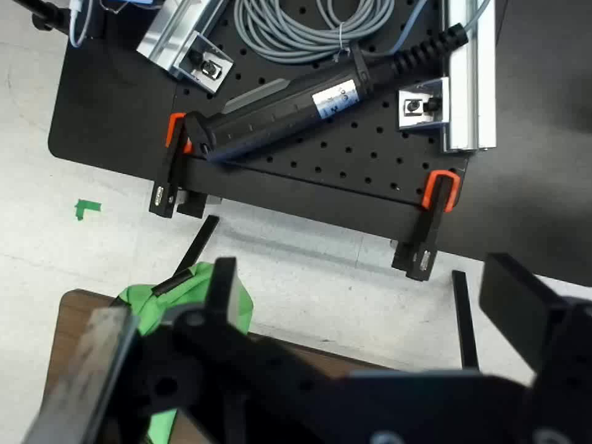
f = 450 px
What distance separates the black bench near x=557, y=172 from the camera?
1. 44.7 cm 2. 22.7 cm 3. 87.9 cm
1
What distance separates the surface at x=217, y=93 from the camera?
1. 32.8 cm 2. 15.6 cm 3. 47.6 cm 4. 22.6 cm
3
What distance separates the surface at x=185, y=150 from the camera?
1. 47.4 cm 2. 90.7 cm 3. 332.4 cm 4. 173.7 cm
1
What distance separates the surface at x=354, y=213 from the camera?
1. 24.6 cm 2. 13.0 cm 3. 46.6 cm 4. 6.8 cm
3
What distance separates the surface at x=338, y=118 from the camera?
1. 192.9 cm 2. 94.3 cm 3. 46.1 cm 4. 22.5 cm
3
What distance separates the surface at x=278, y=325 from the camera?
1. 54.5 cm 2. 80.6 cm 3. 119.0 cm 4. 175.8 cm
3
